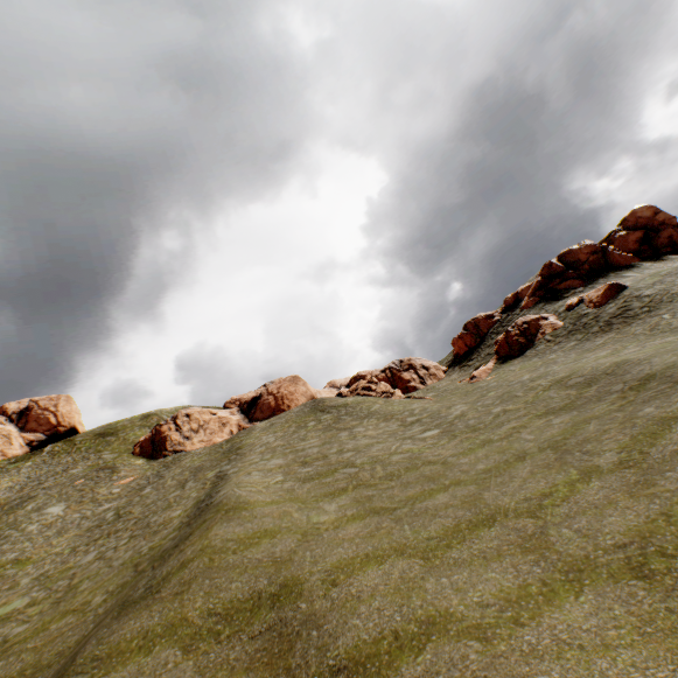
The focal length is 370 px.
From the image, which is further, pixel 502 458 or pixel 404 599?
pixel 502 458

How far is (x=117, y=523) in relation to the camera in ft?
85.6

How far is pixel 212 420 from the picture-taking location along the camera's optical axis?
49.8 metres

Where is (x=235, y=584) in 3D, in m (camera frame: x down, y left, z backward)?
(7.02, 2.97, -10.75)

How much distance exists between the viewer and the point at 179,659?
8.65 metres

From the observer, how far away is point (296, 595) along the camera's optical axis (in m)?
9.47

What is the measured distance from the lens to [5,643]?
48.2 ft

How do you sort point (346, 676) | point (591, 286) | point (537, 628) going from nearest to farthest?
point (537, 628), point (346, 676), point (591, 286)

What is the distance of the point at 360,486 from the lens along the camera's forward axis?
16.3 metres

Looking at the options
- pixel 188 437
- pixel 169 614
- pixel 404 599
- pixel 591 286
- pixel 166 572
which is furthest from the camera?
pixel 188 437

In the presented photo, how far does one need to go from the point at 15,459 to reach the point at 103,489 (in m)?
33.4

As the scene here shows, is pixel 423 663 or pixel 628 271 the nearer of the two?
pixel 423 663

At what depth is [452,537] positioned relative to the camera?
32.7ft

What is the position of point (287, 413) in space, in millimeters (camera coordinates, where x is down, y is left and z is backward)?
(8756, 5994, -43637)

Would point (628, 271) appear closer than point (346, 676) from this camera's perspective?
No

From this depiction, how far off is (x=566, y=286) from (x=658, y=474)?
3489 cm

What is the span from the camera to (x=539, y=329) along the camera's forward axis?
3454 centimetres

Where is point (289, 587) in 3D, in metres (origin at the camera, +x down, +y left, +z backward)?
(6.53, 1.29, -9.84)

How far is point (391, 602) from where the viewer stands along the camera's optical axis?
7967mm

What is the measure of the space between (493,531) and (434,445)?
398 inches

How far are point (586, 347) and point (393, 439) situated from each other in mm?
15206

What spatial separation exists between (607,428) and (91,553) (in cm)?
2698

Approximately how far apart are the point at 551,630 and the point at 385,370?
42265 mm
